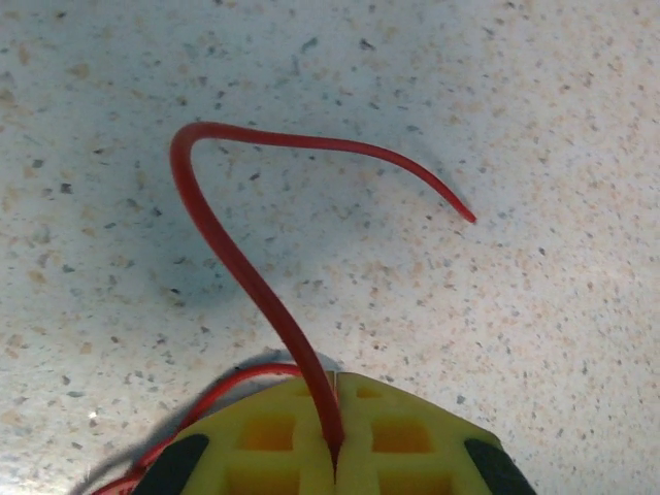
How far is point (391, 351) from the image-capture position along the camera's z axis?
0.463 ft

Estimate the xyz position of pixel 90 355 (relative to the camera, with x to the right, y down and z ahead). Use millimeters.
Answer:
(-61, 28, 101)

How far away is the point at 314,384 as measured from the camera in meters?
0.062

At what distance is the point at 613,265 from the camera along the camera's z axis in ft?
0.620

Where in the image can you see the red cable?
[281, 136]

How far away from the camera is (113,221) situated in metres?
0.099

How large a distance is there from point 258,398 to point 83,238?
0.060 meters

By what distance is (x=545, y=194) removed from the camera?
0.532ft

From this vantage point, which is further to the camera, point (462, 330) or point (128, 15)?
point (462, 330)

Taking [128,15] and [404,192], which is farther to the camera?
[404,192]

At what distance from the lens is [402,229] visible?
0.445 ft

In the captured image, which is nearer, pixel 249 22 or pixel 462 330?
pixel 249 22

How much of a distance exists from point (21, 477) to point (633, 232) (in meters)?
0.251

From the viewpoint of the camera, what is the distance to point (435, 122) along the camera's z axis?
0.135 m

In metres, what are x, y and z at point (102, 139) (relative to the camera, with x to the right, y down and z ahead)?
(-0.055, -0.026, 0.096)

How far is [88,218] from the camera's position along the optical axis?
0.097 metres

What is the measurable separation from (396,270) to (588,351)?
12.2cm
